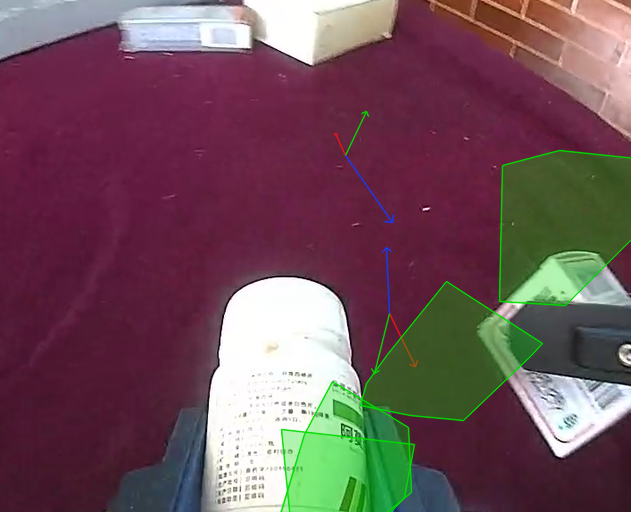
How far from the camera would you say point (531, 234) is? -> 0.283 meters
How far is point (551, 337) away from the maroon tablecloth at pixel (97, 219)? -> 0.217 meters
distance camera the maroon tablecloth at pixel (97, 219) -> 0.259 meters
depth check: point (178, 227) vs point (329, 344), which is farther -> point (178, 227)
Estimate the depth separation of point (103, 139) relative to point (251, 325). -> 0.187 meters
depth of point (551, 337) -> 0.130 meters
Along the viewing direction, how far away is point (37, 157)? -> 0.288 meters
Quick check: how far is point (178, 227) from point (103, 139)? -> 0.093 meters
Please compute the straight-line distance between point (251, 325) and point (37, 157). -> 0.239 meters
